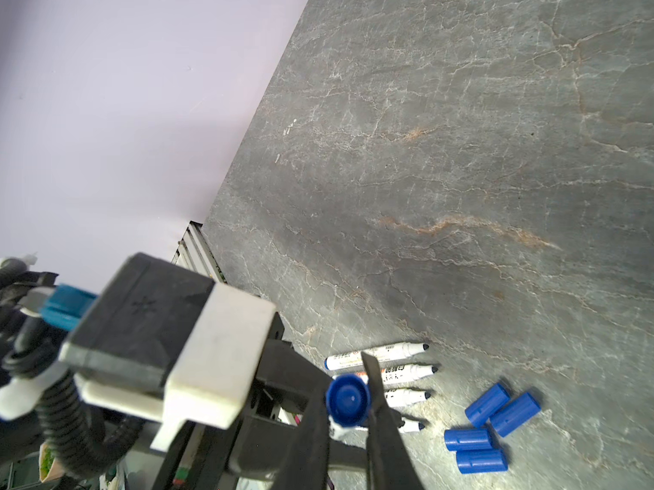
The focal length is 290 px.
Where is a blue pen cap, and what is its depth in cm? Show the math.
Position in the image: (492, 400)
Edge pixels: (469, 421), (505, 390)
Size in pixels = √((505 − 469)² + (421 − 390)²) = 48 px
True size ≈ 3.6 cm
Depth = focal length × true size ÷ size in pixels = 290 × 3.6 ÷ 48 = 21.8 cm
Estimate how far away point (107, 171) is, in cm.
55.8
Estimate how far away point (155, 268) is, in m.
0.08
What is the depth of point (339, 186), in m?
0.40
